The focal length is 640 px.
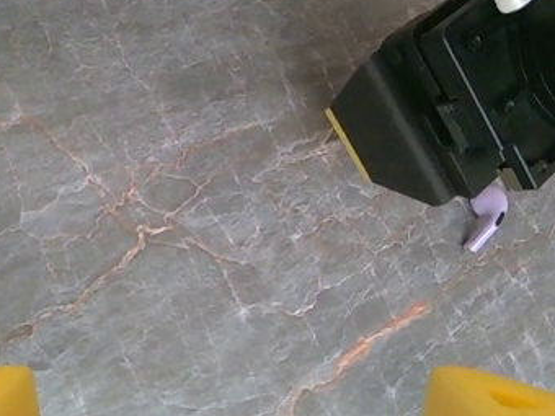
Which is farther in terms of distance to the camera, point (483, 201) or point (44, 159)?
point (483, 201)

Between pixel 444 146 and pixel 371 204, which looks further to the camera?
pixel 371 204

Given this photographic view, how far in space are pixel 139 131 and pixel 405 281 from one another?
0.138 metres

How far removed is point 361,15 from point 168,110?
0.105 meters

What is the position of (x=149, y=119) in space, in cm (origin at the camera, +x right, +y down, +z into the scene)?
(-5.2, -3.6, 25.7)

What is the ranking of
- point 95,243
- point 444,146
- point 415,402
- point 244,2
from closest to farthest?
point 444,146
point 95,243
point 244,2
point 415,402

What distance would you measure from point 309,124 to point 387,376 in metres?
0.116

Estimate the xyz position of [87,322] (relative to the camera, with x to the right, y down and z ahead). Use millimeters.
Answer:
(-73, 44, 244)

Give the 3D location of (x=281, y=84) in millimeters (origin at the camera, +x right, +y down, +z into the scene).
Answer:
(2, -55, 281)

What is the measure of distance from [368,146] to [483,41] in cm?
6.3

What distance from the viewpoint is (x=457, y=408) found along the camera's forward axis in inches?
3.24

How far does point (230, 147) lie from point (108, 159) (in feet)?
0.171

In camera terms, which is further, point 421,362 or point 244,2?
point 421,362

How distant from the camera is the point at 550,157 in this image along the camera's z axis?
0.692 feet

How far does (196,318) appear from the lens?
0.261m

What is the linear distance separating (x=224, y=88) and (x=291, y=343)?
11.1 cm

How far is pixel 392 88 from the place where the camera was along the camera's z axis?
22.0cm

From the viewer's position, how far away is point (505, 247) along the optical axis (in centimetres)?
32.4

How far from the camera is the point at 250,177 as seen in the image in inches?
10.77

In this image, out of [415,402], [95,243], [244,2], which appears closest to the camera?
[95,243]

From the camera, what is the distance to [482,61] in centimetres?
19.6

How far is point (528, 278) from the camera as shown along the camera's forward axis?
12.93 inches

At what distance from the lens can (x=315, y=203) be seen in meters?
0.285
